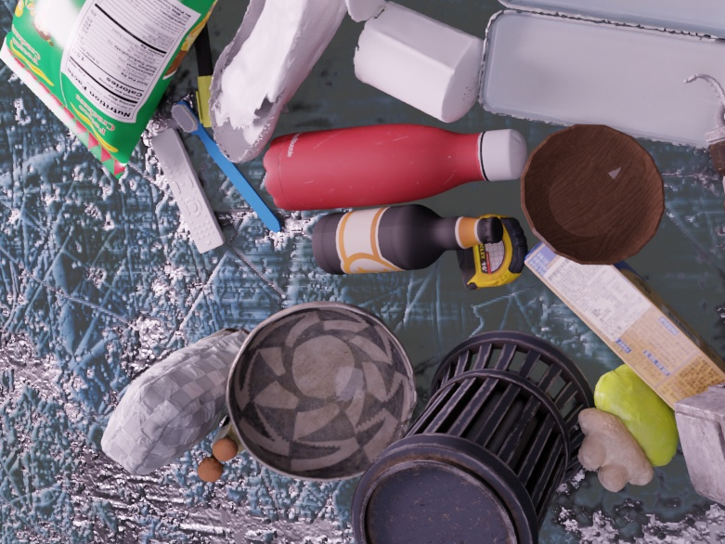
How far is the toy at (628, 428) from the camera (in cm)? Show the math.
Edges: (595, 385), (670, 461)
True size parallel to the image plane ≈ 9.1 cm
Size in pixels = sqrt((670 - 595)^2 + (461 - 385)^2) = 107 px
Focal length ≈ 850 px
Distance from the camera = focal length * true size / size in pixels = 850 * 9.1 / 107 = 72.3 cm
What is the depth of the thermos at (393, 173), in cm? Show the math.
Edges: (264, 175), (526, 151)
True size parallel to the image plane ≈ 23.7 cm
Size in pixels = sqrt((526 - 264)^2 + (175 - 151)^2) = 263 px
Distance from the camera = focal length * true size / size in pixels = 850 * 23.7 / 263 = 76.6 cm
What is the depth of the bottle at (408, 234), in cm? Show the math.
Edges: (311, 244), (504, 231)
True size parallel to the image plane ≈ 17.3 cm
Size in pixels = sqrt((504 - 311)^2 + (244 - 231)^2) = 193 px
Distance from the camera = focal length * true size / size in pixels = 850 * 17.3 / 193 = 76.2 cm
